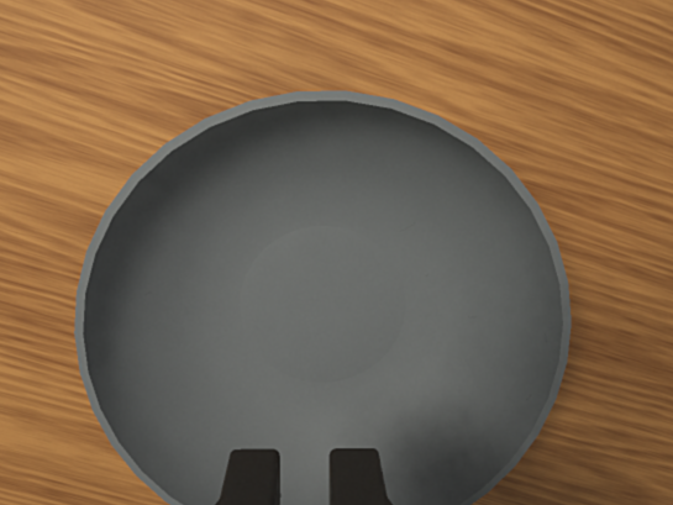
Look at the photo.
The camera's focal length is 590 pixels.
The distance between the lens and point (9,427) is 26.4 centimeters.
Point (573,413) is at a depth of 27.3 centimeters.
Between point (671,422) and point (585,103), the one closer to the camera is point (585,103).
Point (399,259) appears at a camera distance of 24.7 centimeters.
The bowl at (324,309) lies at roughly 25.1 centimeters from the camera.
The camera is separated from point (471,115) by 23.7 centimeters.
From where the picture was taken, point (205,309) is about 24.7 centimeters away.
